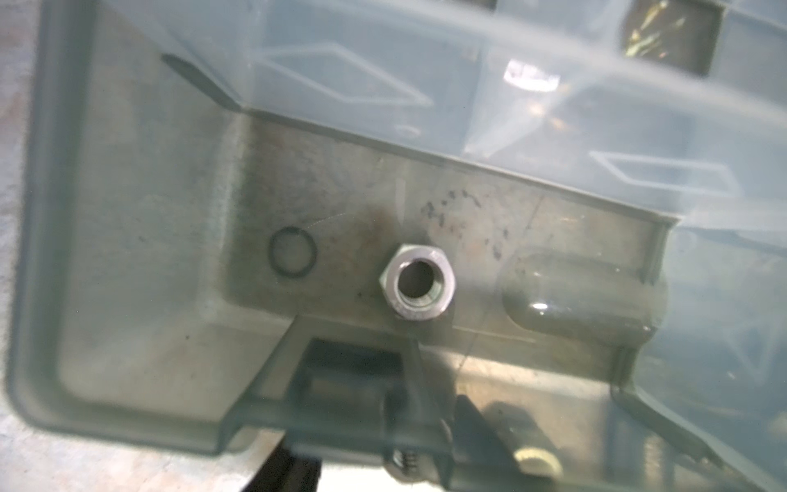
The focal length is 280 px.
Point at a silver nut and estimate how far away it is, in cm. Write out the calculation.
Position in the image: (419, 306)
Edges: (417, 244), (417, 320)
Size in pixels = 320 - 244 = 76 px
Physical size ≈ 2.2 cm
Distance = focal length · physical size / size in pixels = 280 · 2.2 / 76 = 8.1 cm
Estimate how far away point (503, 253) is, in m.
0.094
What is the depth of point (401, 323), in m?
0.093
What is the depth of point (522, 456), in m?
0.102
